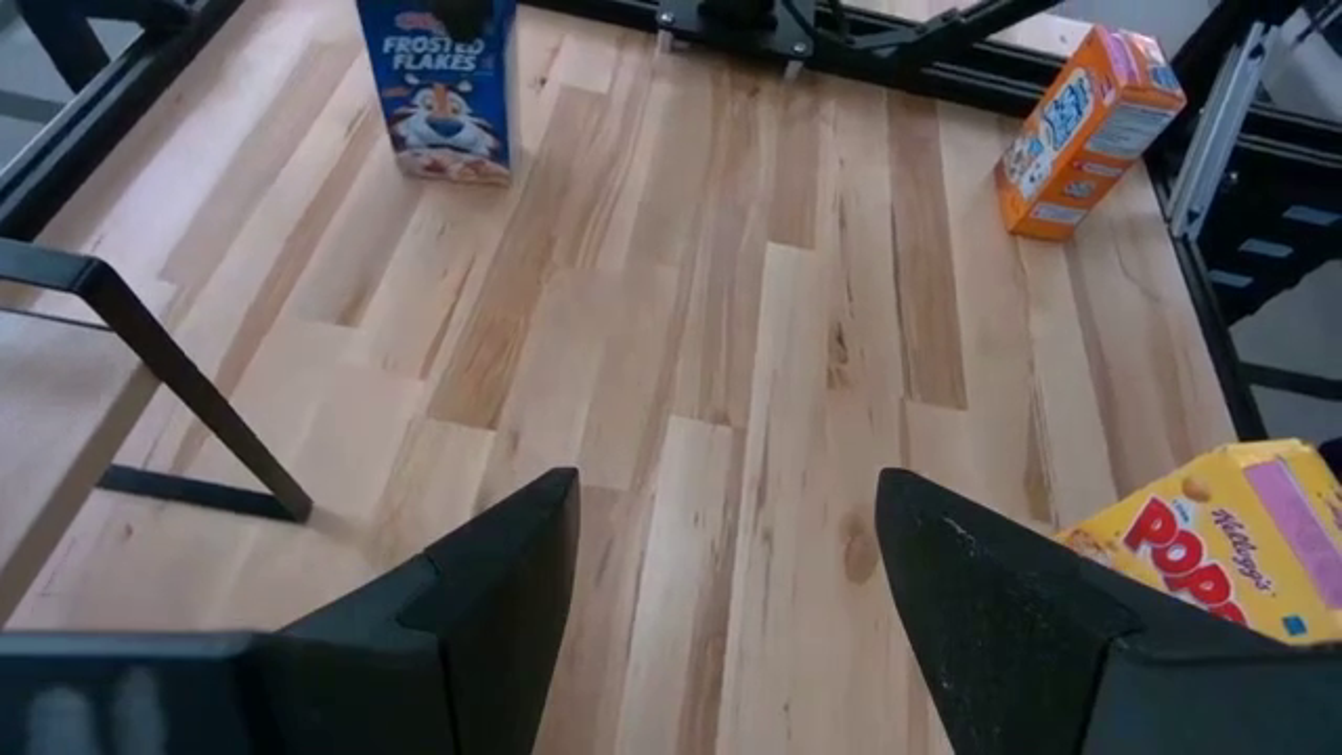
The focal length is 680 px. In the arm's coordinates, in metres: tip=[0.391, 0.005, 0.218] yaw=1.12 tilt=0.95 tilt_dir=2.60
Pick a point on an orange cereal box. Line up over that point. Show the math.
Orange cereal box: at (1223, 533)
Going straight down, the gripper lands at: (632, 715)
Error right in the picture ~ 0.229 m
Error up in the picture ~ 0.057 m
Picture right, in the arm's axes = (cos(yaw), sin(yaw)) = (cos(1.12), sin(1.12)) = (0.436, 0.900)
Picture up, in the arm's axes = (-sin(yaw), cos(yaw)) = (-0.900, 0.436)
Move = error right * picture right + error up * picture up = 0.229 * (0.436, 0.900) + 0.057 * (-0.900, 0.436) = (0.049, 0.231) m
Goal = tip + move = (0.391, 0.005) + (0.049, 0.231) = (0.440, 0.236) m
Length of the move = sqrt(0.049**2 + 0.231**2) = 0.236 m
Lined up before moving (within 0.02 m)? 0.236 >= 0.02, so no
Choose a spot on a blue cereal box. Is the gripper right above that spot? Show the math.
Blue cereal box: at (441, 40)
Going straight down, the gripper lands at: (632, 715)
Error right in the picture ~ -0.122 m
Error up in the picture ~ 0.303 m
Picture right, in the arm's axes = (cos(yaw), sin(yaw)) = (cos(1.12), sin(1.12)) = (0.436, 0.900)
Picture up, in the arm's axes = (-sin(yaw), cos(yaw)) = (-0.900, 0.436)
Move = error right * picture right + error up * picture up = -0.122 * (0.436, 0.900) + 0.303 * (-0.900, 0.436) = (-0.326, 0.022) m
Goal = tip + move = (0.391, 0.005) + (-0.326, 0.022) = (0.065, 0.027) m
Length of the move = sqrt((-0.326)**2 + 0.022**2) = 0.327 m
Lined up (within 0.02 m)? 0.327 >= 0.02, so no
